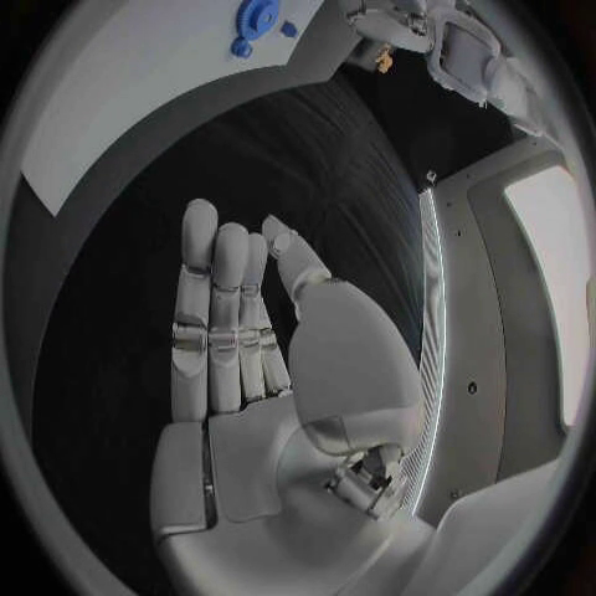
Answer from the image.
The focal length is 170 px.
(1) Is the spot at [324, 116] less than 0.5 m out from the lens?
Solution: No
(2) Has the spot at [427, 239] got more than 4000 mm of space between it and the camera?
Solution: No
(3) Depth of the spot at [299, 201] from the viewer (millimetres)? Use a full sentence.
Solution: In this image, the depth of the spot at [299, 201] is roughly 782 mm.
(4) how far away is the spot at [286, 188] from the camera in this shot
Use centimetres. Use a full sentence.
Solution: The distance from the camera to the spot at [286, 188] is 74.9 cm.
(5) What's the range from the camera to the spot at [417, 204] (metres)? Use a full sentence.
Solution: Relative to the camera, the spot at [417, 204] sits at a depth of 1.844 m.
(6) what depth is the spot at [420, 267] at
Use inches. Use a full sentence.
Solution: The spot at [420, 267] lies at roughly 59.4 in from the camera.
